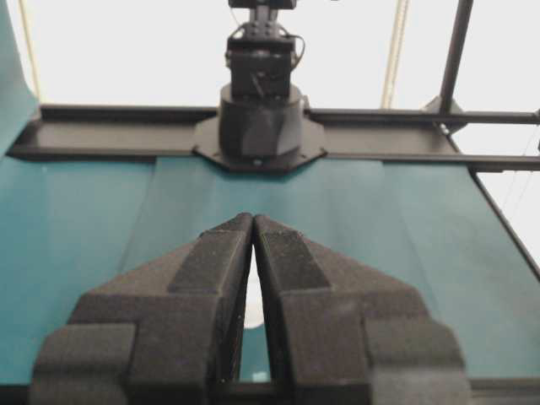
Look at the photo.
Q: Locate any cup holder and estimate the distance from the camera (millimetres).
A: I can't spot any cup holder.
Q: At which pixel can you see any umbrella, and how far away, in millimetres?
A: I can't spot any umbrella.
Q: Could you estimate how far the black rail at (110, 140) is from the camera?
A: 784 millimeters
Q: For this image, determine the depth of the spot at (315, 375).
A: 83 millimeters
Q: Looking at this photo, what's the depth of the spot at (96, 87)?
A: 1068 millimeters
